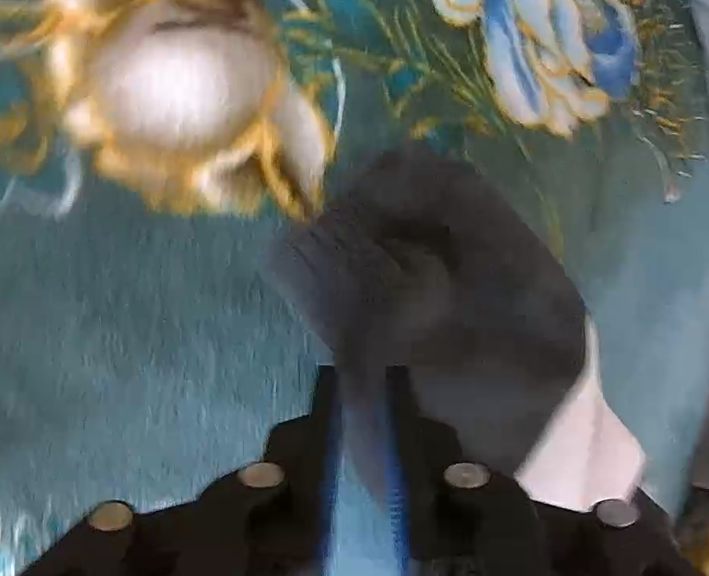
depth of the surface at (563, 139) 9.8 in
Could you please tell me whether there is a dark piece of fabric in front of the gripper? Yes, there is.
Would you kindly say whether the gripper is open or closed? Partly open
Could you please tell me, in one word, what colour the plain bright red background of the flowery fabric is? Teal
